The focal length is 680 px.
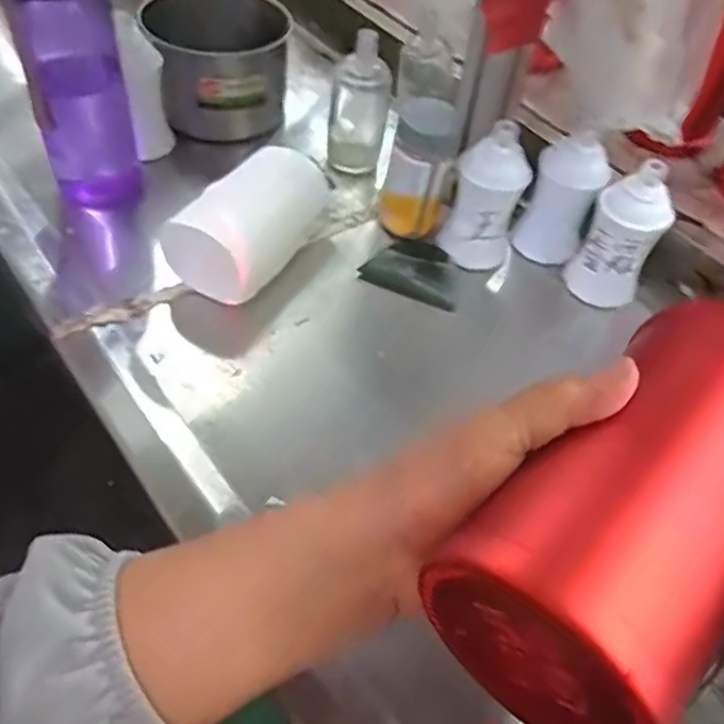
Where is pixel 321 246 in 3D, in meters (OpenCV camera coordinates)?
(-0.035, -0.099, 0.582)

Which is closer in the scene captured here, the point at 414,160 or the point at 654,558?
the point at 654,558

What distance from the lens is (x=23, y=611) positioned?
249mm

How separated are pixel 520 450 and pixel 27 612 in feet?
0.625

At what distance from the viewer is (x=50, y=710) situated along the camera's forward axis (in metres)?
0.232

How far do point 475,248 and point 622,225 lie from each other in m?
0.118

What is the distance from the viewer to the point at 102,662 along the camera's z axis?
24.5cm

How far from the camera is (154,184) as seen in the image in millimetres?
637

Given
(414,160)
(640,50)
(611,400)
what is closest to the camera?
(611,400)

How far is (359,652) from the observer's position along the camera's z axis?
0.624 metres

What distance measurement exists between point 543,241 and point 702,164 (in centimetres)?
22.3

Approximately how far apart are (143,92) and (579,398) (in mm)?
500

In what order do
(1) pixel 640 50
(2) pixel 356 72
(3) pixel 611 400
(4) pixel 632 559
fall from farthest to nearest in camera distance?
(2) pixel 356 72 → (1) pixel 640 50 → (3) pixel 611 400 → (4) pixel 632 559

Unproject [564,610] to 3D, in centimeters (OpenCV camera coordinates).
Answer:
(6.2, 7.7, 20.9)

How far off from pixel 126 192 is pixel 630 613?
1.753ft

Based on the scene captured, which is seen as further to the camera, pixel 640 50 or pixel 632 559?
pixel 640 50

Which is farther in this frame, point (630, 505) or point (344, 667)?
point (344, 667)

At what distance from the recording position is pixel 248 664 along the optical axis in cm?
25.2

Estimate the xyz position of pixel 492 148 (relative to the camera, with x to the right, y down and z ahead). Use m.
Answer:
(0.098, -0.161, 0.511)

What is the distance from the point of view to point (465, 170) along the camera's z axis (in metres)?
0.523

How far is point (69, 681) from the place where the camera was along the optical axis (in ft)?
0.782

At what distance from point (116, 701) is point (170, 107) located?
0.539 meters

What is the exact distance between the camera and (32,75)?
0.495 meters
